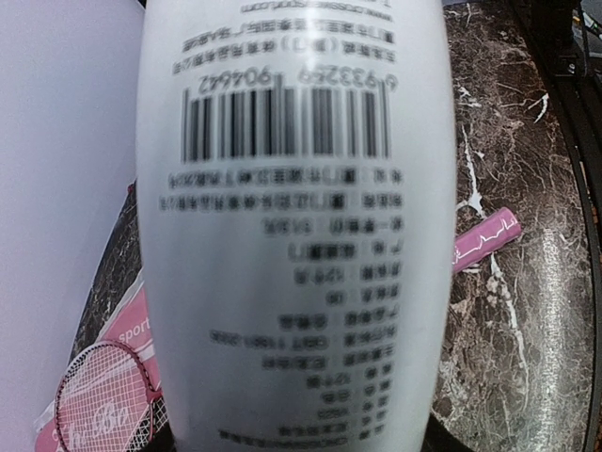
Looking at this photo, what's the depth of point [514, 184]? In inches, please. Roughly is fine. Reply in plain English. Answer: Point [514, 184] sits 10 inches from the camera.
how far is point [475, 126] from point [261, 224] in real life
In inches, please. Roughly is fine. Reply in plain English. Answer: The segment joining point [261, 224] and point [475, 126] has a length of 14 inches.
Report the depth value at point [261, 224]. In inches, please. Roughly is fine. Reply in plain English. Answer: The distance from the camera to point [261, 224] is 2 inches.
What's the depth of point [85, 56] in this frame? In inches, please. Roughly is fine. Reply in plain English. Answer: In camera coordinates, point [85, 56] has a depth of 20 inches.
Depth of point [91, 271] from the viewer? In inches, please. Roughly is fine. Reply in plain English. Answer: The distance from the camera to point [91, 271] is 21 inches.
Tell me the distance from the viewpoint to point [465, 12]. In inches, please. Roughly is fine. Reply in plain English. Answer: Measured from the camera, point [465, 12] is 16 inches away.
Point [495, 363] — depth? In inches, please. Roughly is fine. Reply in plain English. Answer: Point [495, 363] appears at a camera distance of 8 inches.
